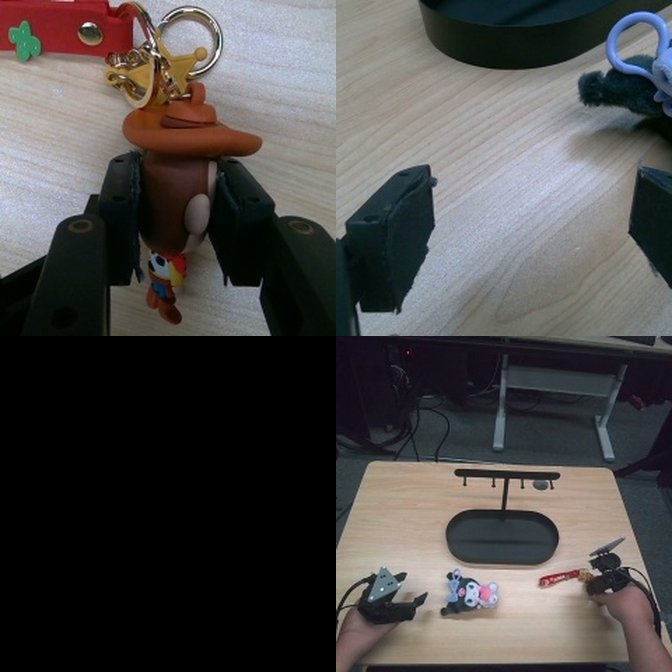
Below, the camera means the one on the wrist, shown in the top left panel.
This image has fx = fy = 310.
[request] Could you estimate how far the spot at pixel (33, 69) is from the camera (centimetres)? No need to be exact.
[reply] The spot at pixel (33, 69) sits about 10 cm away.
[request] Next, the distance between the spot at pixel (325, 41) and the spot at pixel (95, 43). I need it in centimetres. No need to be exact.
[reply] My estimate is 8 cm.
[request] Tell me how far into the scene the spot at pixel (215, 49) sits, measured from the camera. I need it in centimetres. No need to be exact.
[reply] About 10 cm.
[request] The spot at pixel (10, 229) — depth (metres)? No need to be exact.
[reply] It's 0.11 m away.
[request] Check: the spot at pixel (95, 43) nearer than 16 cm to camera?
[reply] Yes
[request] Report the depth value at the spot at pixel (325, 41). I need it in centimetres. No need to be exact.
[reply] 11 cm from the camera.
